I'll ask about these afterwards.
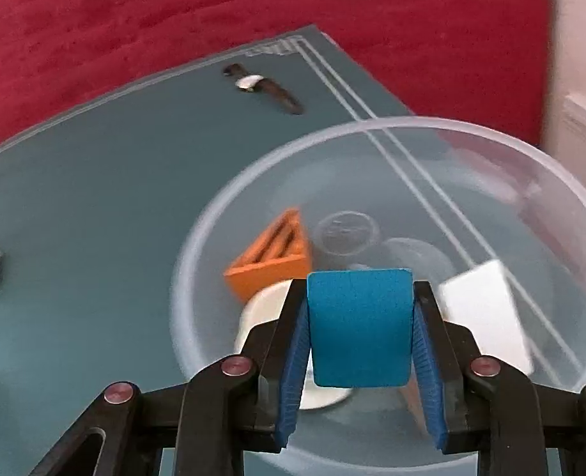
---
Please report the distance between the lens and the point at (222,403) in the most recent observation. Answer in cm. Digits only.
7.2
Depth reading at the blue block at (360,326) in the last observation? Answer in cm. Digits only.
11.2
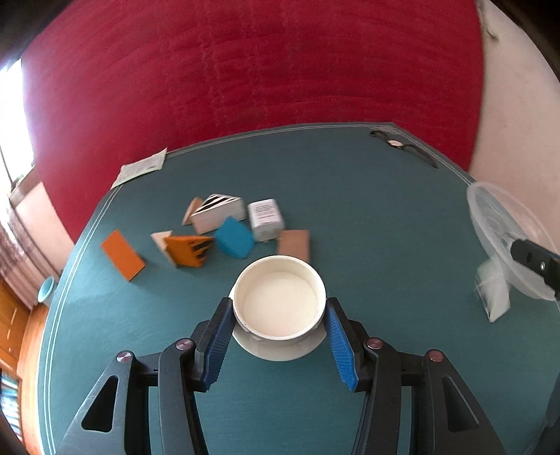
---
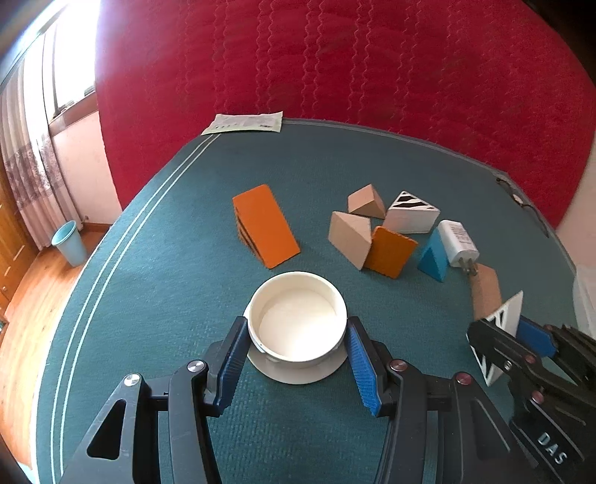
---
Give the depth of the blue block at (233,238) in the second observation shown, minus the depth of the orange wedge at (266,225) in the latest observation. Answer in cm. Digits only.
4.4
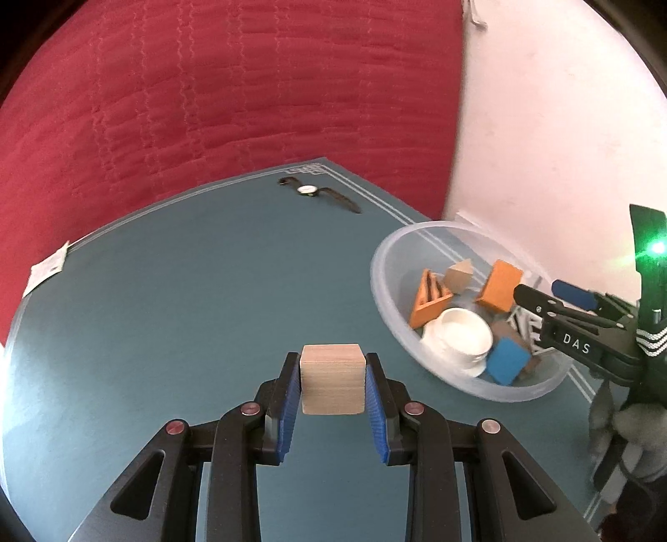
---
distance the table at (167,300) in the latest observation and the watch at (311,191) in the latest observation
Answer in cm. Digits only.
27.7
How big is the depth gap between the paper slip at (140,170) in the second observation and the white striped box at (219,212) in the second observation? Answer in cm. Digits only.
17.1
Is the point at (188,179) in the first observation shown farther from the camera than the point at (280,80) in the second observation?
no
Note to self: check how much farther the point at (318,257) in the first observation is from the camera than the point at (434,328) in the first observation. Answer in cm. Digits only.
13.7
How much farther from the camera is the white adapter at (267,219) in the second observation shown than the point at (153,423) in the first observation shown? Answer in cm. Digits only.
14.0
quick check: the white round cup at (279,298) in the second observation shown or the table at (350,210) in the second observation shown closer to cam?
white round cup
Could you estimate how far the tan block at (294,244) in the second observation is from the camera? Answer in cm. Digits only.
19.9
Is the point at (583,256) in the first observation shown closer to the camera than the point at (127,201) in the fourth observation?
yes
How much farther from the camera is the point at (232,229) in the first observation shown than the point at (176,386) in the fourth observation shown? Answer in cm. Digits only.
5.9
